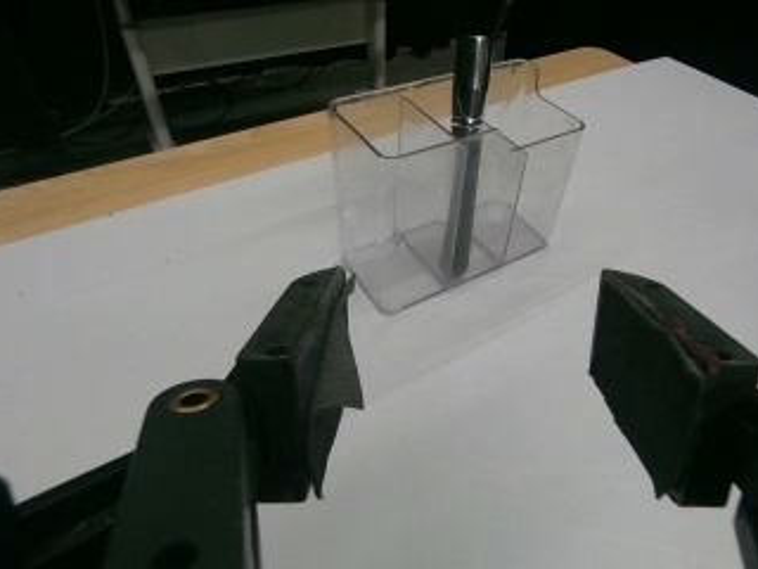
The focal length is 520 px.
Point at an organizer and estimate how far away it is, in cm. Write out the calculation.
Pixel: (420, 243)
Endpoints: (338, 211), (572, 160)
Apparent size = sqrt((572 - 338)^2 + (211 - 160)^2) = 239 px
True size: about 13.3 cm
Distance from the camera = focal length * true size / apparent size = 520 * 13.3 / 239 = 28.9 cm
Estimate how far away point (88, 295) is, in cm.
28.7
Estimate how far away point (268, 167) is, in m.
0.420
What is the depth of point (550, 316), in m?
0.297
